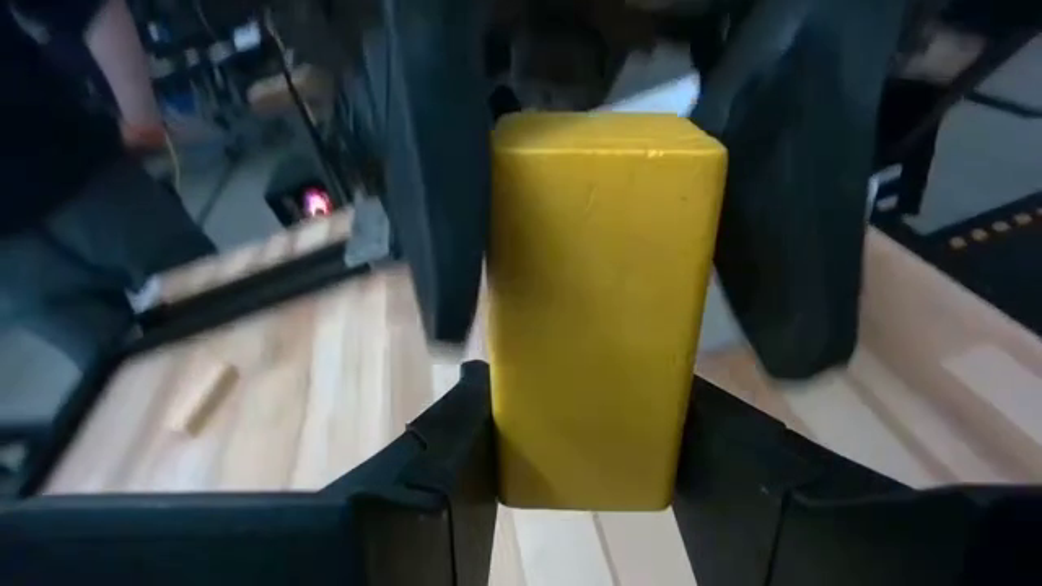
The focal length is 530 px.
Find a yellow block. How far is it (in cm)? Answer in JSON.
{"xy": [606, 178], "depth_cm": 6.3}
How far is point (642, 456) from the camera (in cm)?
8.1
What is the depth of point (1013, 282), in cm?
122.2
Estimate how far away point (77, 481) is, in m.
0.45
